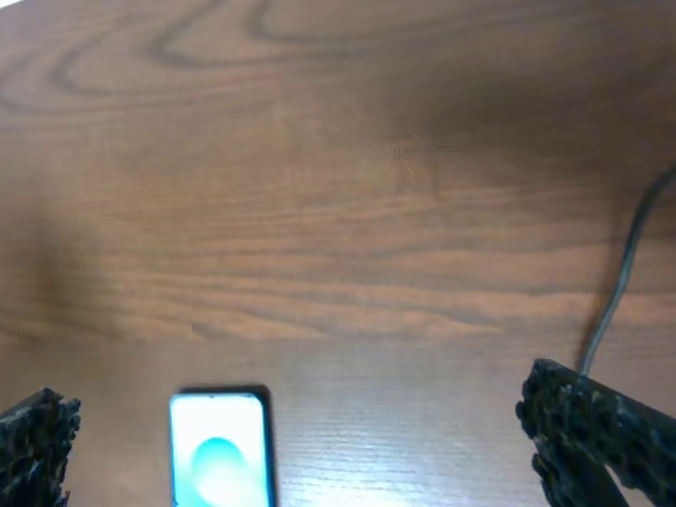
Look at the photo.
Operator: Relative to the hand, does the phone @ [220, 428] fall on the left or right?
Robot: left
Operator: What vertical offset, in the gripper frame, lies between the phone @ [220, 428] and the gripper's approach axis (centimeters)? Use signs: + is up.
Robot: -17.0
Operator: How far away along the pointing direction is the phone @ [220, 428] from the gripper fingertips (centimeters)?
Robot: 16.3
